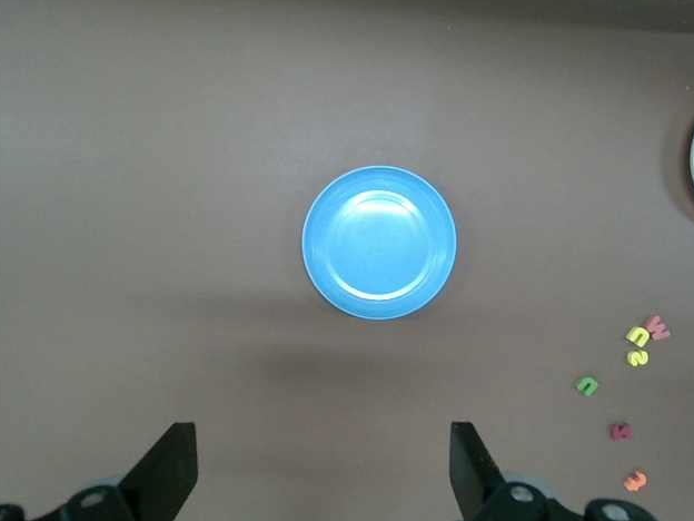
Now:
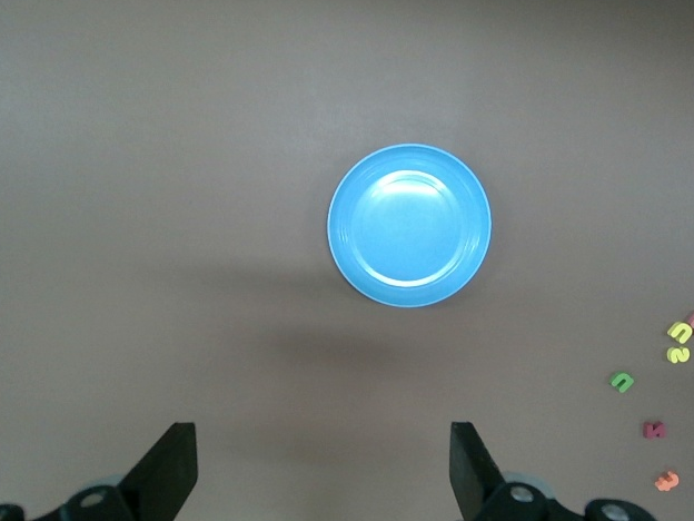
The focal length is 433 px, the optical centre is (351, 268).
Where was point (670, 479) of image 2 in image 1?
[638, 479]
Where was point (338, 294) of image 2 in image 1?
[314, 309]
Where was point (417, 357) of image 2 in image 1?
[392, 368]
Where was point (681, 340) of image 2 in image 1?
[639, 343]
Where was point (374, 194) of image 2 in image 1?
[346, 213]
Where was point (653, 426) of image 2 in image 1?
[619, 428]
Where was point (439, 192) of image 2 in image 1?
[408, 210]
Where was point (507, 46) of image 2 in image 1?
[465, 75]
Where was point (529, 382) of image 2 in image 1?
[500, 389]
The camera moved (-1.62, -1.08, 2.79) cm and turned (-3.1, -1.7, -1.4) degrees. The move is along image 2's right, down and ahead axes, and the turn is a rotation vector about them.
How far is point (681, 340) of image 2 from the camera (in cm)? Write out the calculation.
In image 1: (639, 343)
Lens distortion: small
Corrected for the turn = (639, 343) rotated by (3.1, 1.7, 1.4) degrees = (654, 328)
Shift in x = 654 - 681 = -27 px
Pixels from centre = 654 - 351 = 303 px
Depth = (focal length · move right - pixels from centre · move ahead) / shift = (433 · (-1.62) - 303 · 2.79) / (-27) = (-701.46 - 845.37) / (-27) = -1546.83 / (-27) = 57.3 cm
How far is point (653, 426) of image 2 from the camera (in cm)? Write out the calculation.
In image 1: (619, 428)
Lens distortion: small
Corrected for the turn = (619, 428) rotated by (3.1, 1.7, 1.4) degrees = (628, 411)
Shift in x = 628 - 653 = -25 px
Pixels from centre = 628 - 351 = 277 px
Depth = (focal length · move right - pixels from centre · move ahead) / shift = (433 · (-1.62) - 277 · 2.79) / (-25) = (-701.46 - 772.83) / (-25) = -1474.29 / (-25) = 59.0 cm
